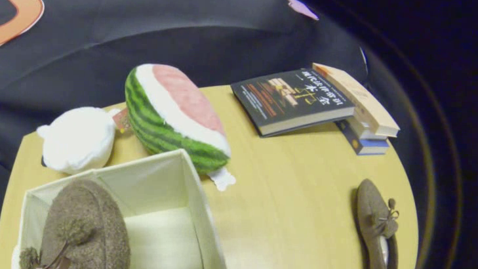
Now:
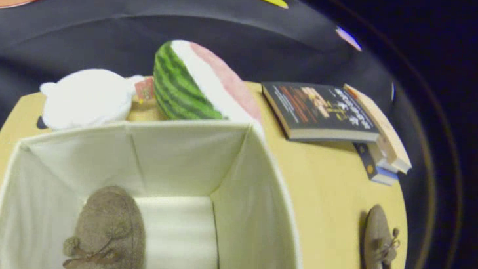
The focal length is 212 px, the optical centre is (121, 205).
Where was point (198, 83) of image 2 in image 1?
[158, 110]
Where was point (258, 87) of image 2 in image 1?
[229, 89]
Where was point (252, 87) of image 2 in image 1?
[224, 91]
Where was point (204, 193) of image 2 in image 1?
[183, 205]
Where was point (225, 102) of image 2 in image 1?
[183, 123]
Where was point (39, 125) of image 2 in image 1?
[43, 164]
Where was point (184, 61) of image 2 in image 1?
[145, 89]
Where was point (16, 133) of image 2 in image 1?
[25, 172]
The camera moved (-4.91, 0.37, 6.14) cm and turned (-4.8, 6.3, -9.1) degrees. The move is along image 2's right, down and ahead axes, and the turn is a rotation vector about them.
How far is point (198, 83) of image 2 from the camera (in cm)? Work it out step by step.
Match in image 1: (158, 110)
Lens distortion: too large to triangulate
Depth by eye: about 21.1 cm
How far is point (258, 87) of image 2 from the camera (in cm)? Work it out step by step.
Match in image 1: (229, 89)
Lens distortion: too large to triangulate
Depth by eye: about 36.6 cm
